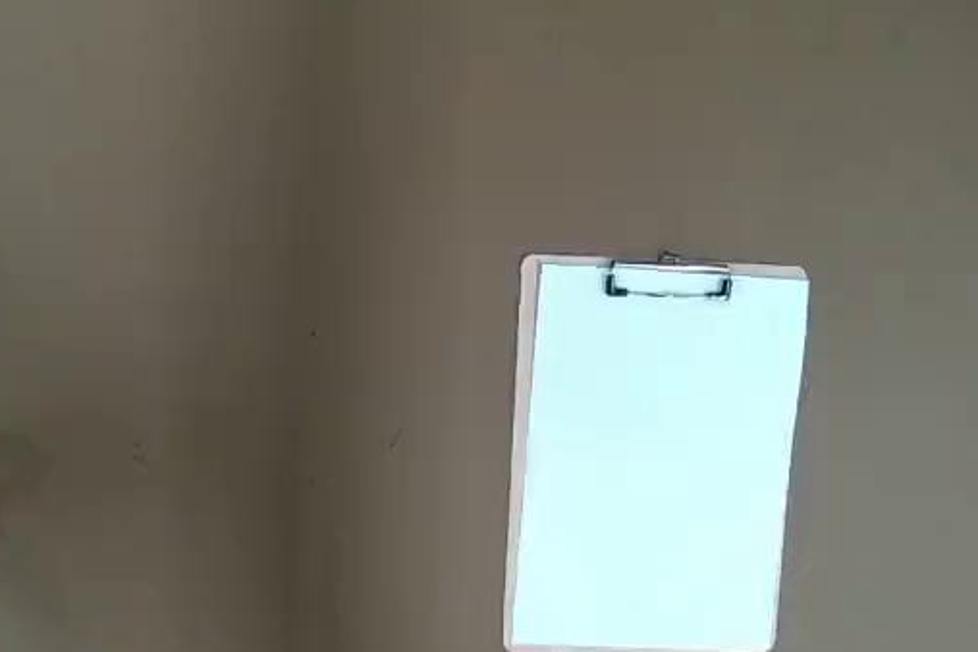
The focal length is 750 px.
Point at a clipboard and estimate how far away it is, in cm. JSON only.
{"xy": [660, 367], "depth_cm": 57.8}
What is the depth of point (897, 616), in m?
0.61
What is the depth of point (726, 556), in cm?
59.5
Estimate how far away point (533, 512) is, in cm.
58.3
